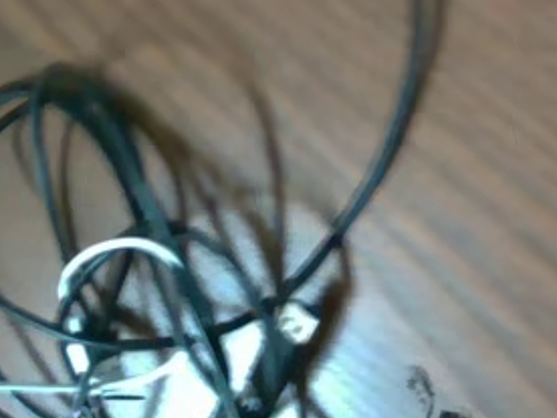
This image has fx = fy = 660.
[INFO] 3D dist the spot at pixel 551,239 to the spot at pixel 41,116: 21.3 cm
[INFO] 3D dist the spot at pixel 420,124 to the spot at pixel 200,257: 9.9 cm
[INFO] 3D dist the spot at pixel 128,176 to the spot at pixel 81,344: 7.5 cm
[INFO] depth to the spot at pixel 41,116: 28.8 cm
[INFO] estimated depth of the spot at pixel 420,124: 23.2 cm
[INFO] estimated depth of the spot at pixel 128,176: 27.0 cm
